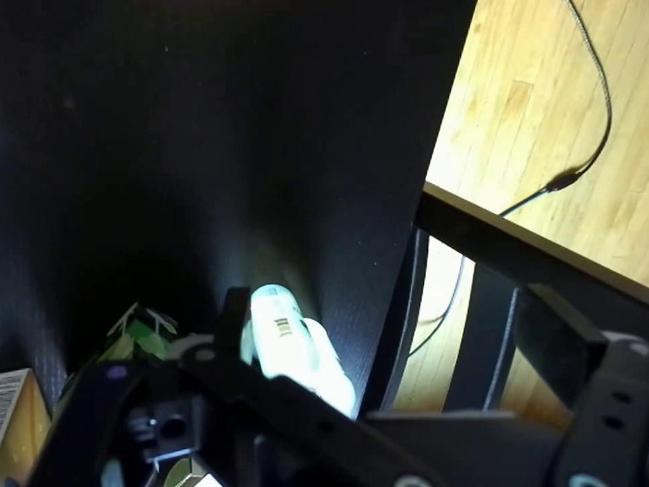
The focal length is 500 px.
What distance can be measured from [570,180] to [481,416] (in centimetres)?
154.0

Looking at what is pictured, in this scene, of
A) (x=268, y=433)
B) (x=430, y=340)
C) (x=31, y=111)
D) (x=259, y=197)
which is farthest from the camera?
(x=430, y=340)

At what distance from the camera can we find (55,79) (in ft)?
1.126

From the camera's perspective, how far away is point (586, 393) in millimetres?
97

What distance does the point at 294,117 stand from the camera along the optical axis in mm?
406

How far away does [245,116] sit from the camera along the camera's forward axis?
394 millimetres

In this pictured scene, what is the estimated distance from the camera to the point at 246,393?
9.3cm

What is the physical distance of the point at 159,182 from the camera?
0.395 meters

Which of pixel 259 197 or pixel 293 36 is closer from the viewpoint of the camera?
pixel 293 36

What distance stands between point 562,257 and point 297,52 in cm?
25.4

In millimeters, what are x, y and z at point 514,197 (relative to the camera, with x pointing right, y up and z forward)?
(533, 131, 1442)

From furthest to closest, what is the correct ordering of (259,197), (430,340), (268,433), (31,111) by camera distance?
(430,340) > (259,197) > (31,111) > (268,433)

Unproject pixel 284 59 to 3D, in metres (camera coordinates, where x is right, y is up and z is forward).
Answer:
(-0.031, 0.143, 0.385)

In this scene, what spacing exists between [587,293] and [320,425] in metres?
0.332

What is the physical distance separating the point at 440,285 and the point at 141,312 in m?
1.183

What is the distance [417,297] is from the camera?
55.1cm

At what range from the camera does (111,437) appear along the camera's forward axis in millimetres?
86

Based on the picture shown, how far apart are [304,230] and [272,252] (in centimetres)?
3.6

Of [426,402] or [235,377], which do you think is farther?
[426,402]

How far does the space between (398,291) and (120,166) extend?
30.6cm

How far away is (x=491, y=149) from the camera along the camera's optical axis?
1358 millimetres

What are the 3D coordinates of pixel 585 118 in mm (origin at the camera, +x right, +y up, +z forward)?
(706, 342, 1403)

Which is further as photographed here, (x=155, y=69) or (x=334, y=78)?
(x=334, y=78)
